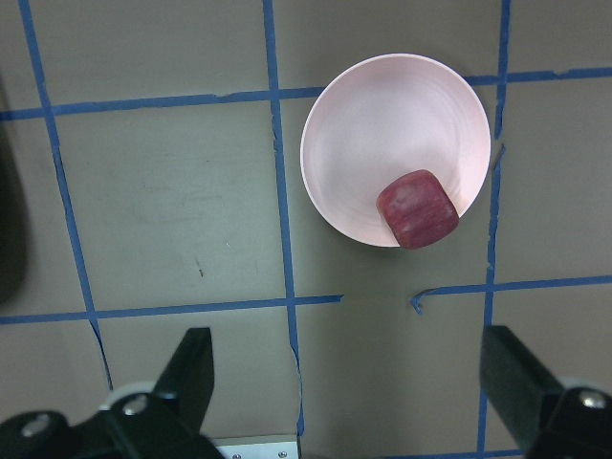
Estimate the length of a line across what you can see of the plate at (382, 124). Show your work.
Physical size ≈ 19.5 cm
Edge pixels: (306, 188), (481, 105)
Size in pixels = √((481 − 306)² + (188 − 105)²) = 194 px
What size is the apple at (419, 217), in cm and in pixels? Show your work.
Physical size ≈ 7.3 cm
Edge pixels: (396, 180), (435, 242)
Size in pixels = √((435 − 396)² + (242 − 180)²) = 73 px
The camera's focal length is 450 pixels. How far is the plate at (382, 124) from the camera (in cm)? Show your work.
Distance from the camera = focal length × physical size ÷ size in pixels = 450 × 19.5 ÷ 194 = 45.2 cm
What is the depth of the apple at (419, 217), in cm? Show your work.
Distance from the camera = focal length × physical size ÷ size in pixels = 450 × 7.3 ÷ 73 = 45.0 cm
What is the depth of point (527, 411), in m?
0.113
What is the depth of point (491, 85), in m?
0.470
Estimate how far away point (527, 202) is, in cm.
50.6
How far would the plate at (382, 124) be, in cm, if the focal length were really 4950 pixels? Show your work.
Distance from the camera = focal length × physical size ÷ size in pixels = 4950 × 19.5 ÷ 194 = 497.6 cm
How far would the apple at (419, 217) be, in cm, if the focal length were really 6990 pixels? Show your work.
Distance from the camera = focal length × physical size ÷ size in pixels = 6990 × 7.3 ÷ 73 = 699.0 cm
